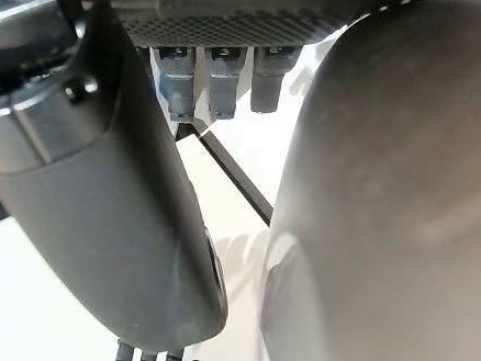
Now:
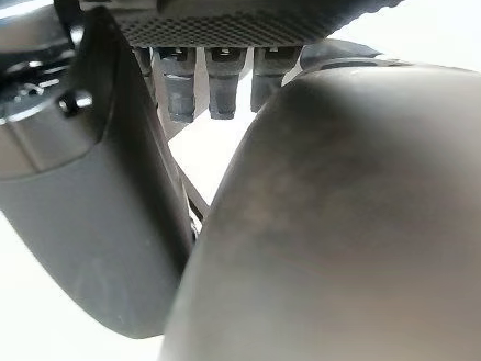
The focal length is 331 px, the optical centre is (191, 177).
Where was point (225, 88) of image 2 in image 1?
on the gripper
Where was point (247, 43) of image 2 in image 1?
on the gripper
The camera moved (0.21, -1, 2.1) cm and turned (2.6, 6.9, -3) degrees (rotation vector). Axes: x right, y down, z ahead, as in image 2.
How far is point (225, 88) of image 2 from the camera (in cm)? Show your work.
In image 1: it moves with the camera, so can't triangulate
Depth: about 14.4 cm
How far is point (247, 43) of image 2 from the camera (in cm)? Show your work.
In image 1: it moves with the camera, so can't triangulate
Depth: about 8.8 cm
